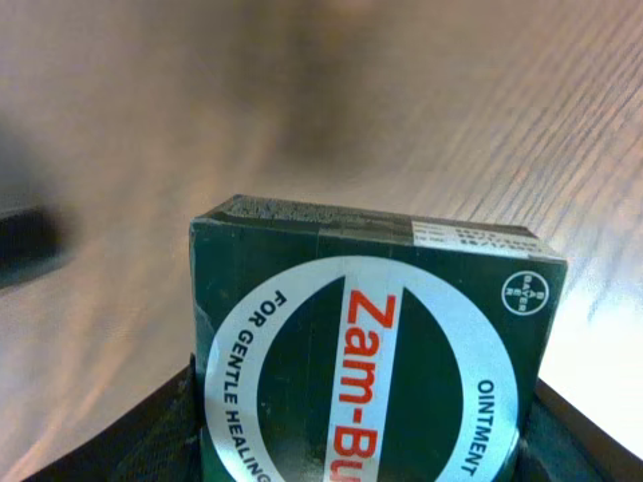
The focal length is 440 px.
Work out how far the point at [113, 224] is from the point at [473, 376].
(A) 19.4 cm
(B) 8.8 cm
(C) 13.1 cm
(A) 19.4 cm
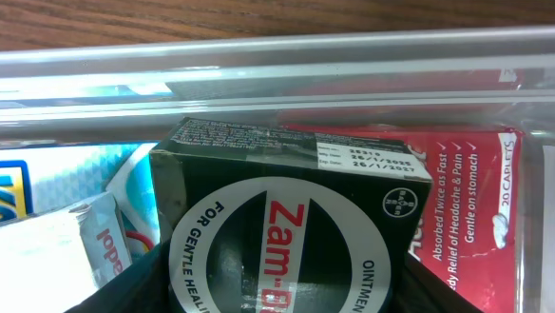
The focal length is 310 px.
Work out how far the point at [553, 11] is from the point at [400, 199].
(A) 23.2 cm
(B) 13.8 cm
(B) 13.8 cm
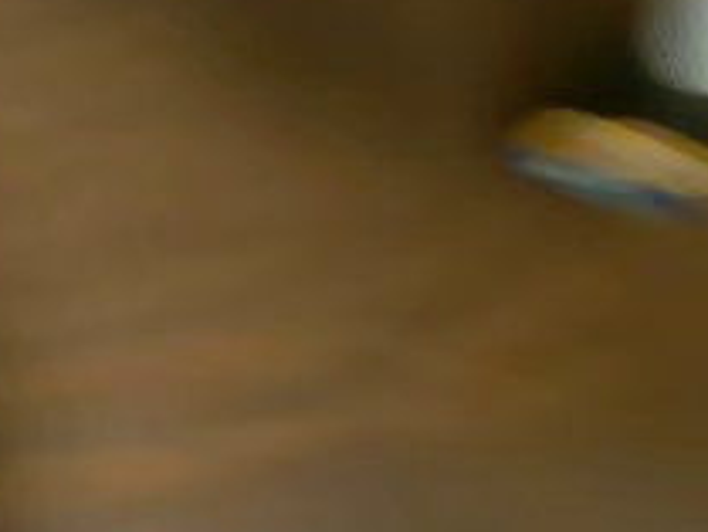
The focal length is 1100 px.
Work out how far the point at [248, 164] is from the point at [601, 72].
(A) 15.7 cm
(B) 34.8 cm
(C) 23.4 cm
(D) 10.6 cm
(D) 10.6 cm
